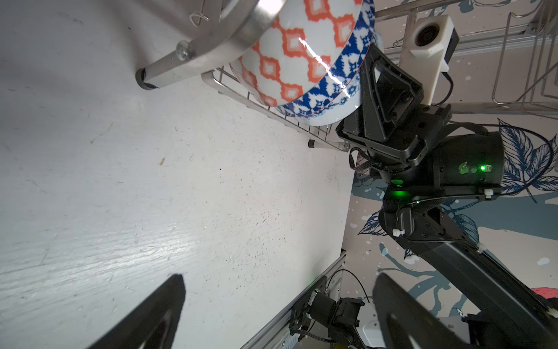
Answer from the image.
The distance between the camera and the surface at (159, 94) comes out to 18 centimeters.
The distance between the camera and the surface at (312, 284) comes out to 56 centimeters.
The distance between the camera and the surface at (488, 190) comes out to 22 centimeters.
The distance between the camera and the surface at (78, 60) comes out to 13 centimeters.
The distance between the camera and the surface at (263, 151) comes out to 30 centimeters.
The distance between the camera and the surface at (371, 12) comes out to 14 centimeters.
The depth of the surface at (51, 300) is 14 centimeters.
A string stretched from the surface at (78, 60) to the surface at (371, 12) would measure 21 centimeters.
